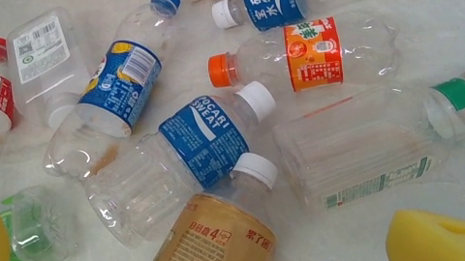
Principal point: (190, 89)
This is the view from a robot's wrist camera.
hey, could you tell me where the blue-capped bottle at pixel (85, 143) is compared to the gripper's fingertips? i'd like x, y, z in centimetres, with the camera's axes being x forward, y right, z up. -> (23.0, -9.0, -1.1)
